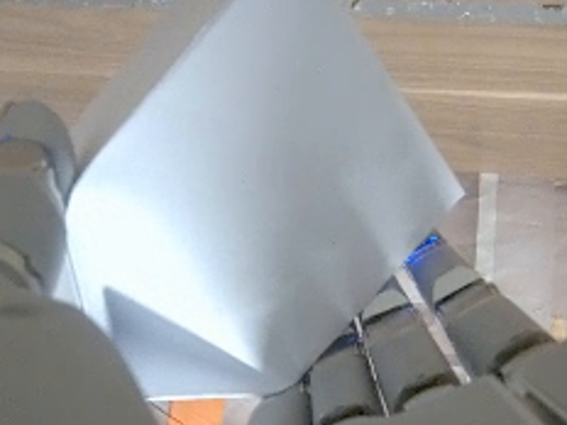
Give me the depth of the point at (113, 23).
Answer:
Around 388 mm.
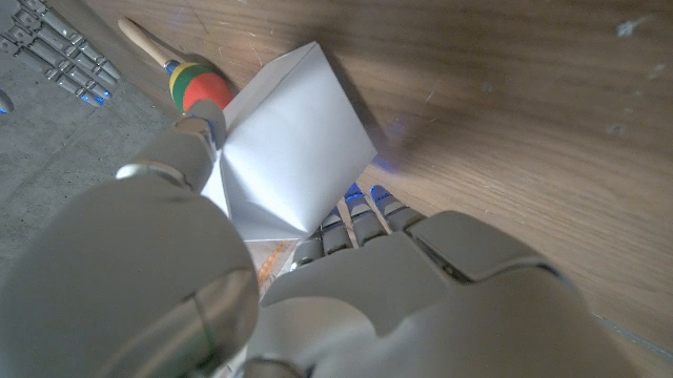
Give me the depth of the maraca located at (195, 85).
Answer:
Around 240 mm.
